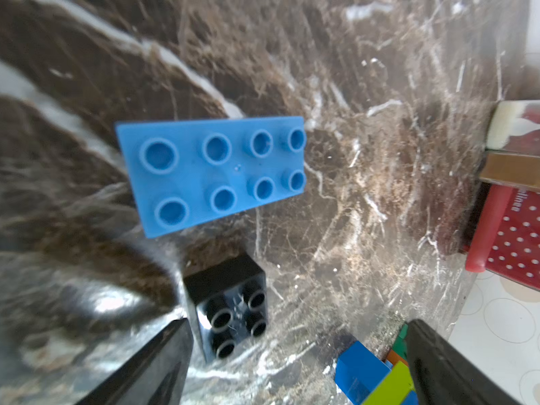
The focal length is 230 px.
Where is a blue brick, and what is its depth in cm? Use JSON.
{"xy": [208, 169], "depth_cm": 7.5}
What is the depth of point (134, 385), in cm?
6.4
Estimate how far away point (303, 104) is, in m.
0.117
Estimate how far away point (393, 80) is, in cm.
15.9
